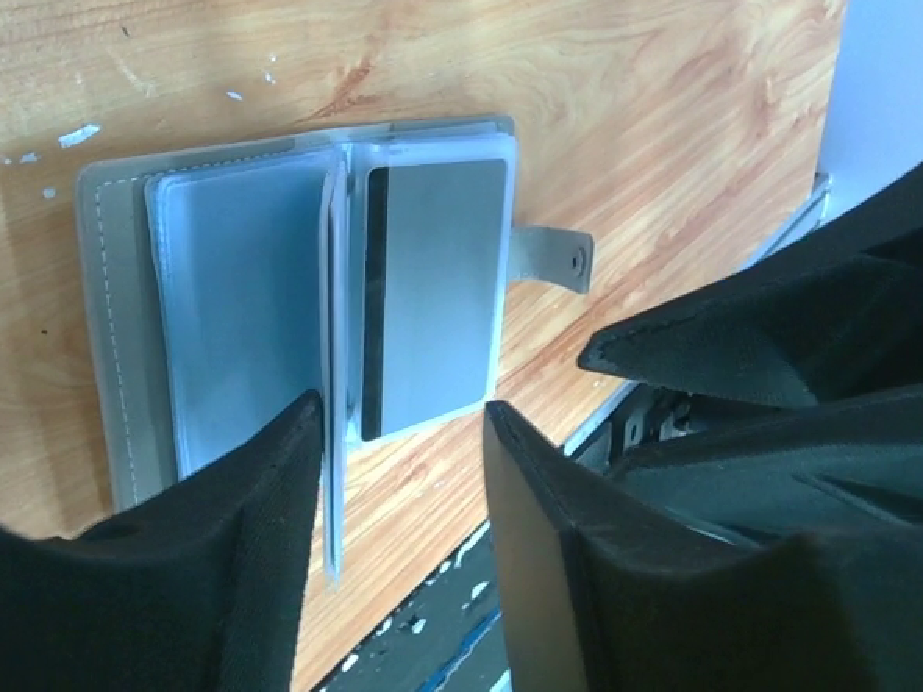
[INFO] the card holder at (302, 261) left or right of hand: Left
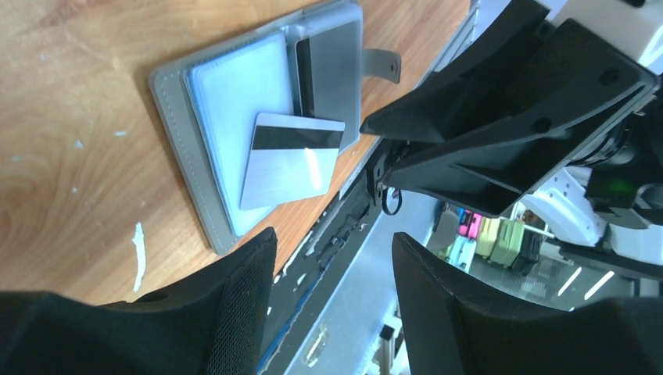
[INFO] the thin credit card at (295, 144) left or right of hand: Left
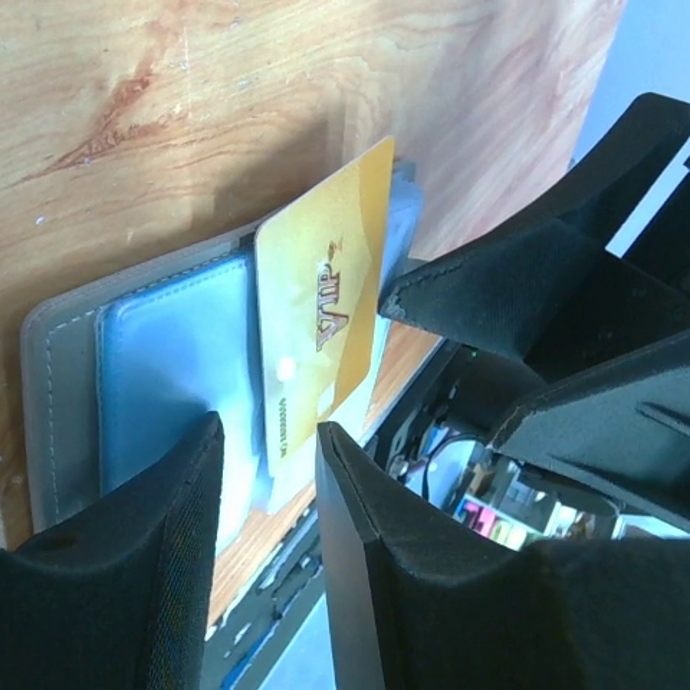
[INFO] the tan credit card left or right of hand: Right
